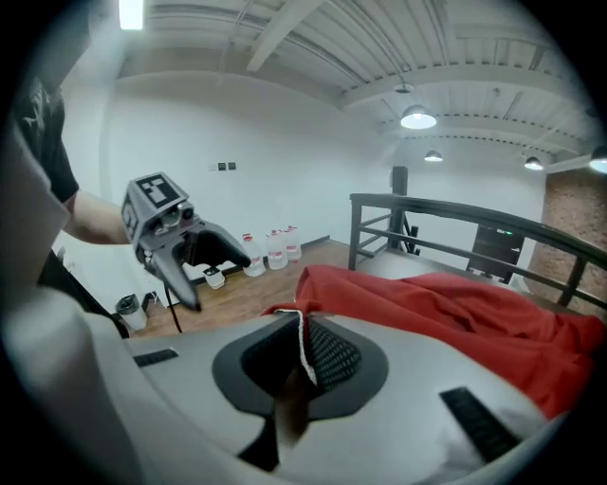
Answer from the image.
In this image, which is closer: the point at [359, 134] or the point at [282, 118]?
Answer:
Should be the point at [282, 118].
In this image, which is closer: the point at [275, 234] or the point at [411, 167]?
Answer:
Should be the point at [275, 234].
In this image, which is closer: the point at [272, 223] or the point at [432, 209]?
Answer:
Should be the point at [432, 209].
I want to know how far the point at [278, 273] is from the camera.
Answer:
1.84 metres, roughly.
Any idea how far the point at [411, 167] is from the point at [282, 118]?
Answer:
My estimate is 4.80 metres.
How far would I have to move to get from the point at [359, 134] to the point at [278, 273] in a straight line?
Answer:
Close to 3.47 metres.
